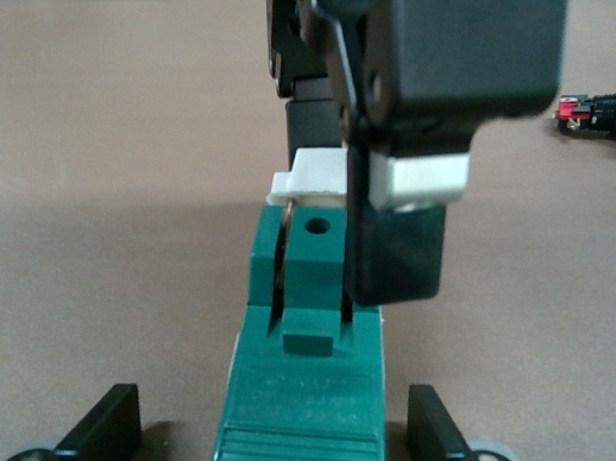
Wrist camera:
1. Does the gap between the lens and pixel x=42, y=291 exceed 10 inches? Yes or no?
No
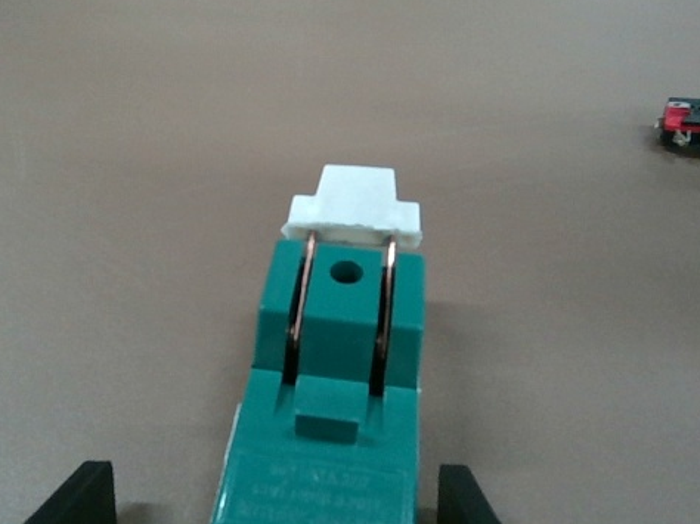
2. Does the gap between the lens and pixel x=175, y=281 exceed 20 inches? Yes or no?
No
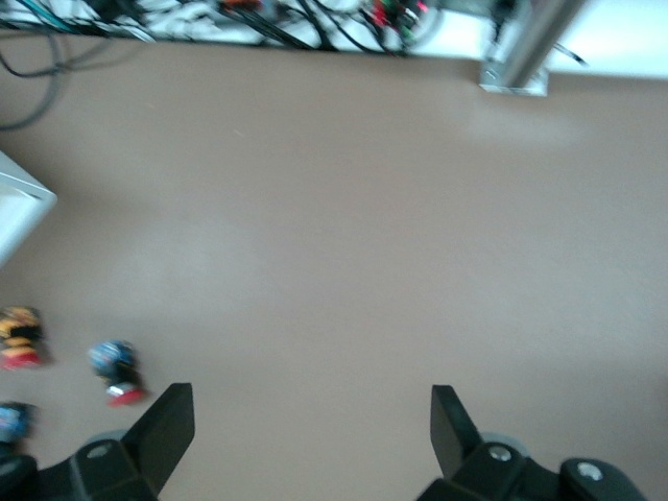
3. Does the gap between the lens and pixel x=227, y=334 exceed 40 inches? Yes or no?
No
